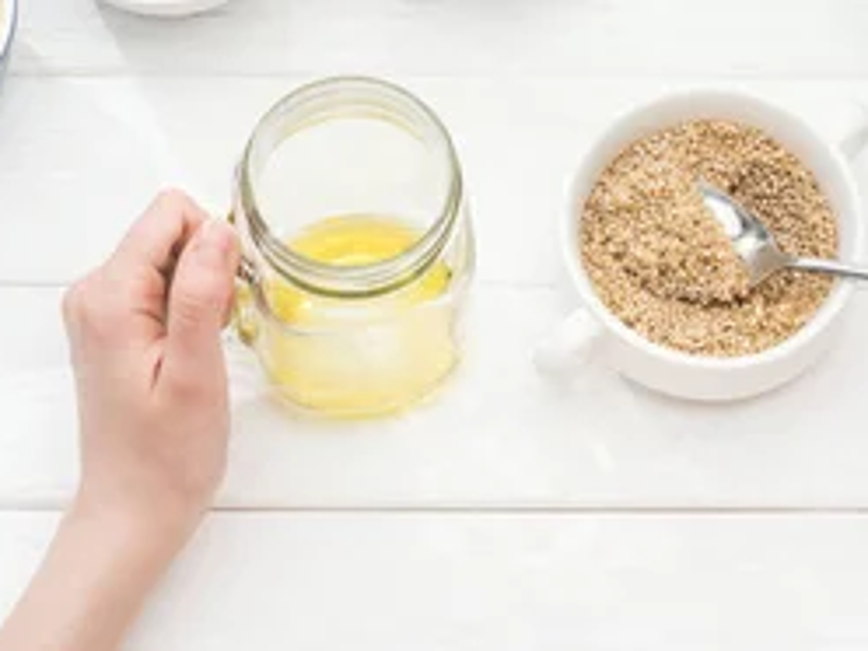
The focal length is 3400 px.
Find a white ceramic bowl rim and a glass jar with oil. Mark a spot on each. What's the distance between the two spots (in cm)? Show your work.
White ceramic bowl rim: pixel (782, 138), depth ≈ 123.4 cm
Glass jar with oil: pixel (351, 250), depth ≈ 121.4 cm
Gap across the image ≈ 16.1 cm
Depth gap = 123.4 − 121.4 = 2.0 cm
Distance = √(gap across the image² + depth gap²) = √(16.1² + 2.0²) = 16.2 cm
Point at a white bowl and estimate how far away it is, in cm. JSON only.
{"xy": [670, 362], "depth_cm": 118.8}
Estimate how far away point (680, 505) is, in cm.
122.8
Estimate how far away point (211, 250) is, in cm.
114.3
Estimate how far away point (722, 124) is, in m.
1.238
